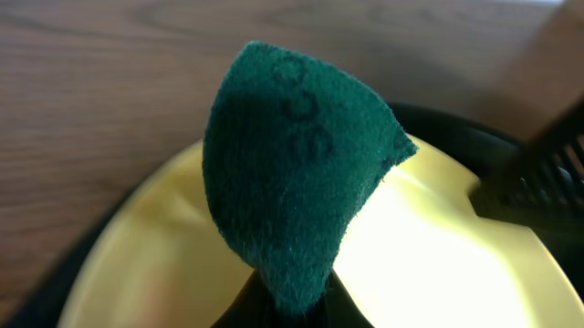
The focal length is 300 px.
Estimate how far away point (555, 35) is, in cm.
48.6
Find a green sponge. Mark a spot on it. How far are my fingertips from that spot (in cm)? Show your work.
Where the fingertips would meet: pixel (291, 269), depth ≈ 9.5 cm
Green sponge: pixel (307, 141), depth ≈ 6.8 cm
Forward = object depth − fingertip depth = 6.8 − 9.5 = -2.7 cm
Right of the fingertips ≈ 0.4 cm
Down from the fingertips ≈ -3.9 cm
Straight-line distance = √(forward² + right² + down²) = √((-2.7)² + 0.4² + (-3.9)²) = 4.8 cm
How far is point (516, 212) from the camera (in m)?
0.13
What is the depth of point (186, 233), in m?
0.13
